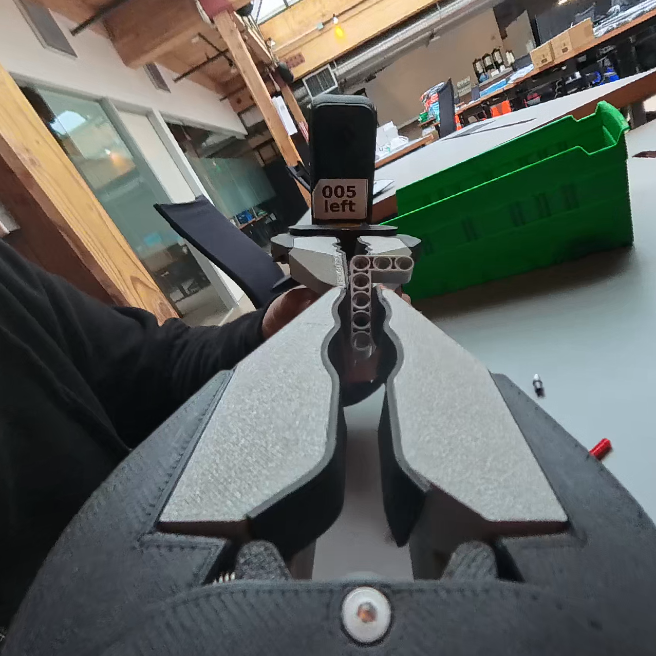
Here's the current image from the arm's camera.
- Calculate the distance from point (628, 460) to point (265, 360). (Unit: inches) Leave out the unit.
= 7.4
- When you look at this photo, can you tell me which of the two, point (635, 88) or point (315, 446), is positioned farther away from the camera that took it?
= point (635, 88)
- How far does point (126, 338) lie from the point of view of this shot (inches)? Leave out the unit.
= 17.3
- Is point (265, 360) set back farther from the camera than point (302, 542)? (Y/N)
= Y.
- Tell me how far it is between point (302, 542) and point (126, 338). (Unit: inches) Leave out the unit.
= 16.3
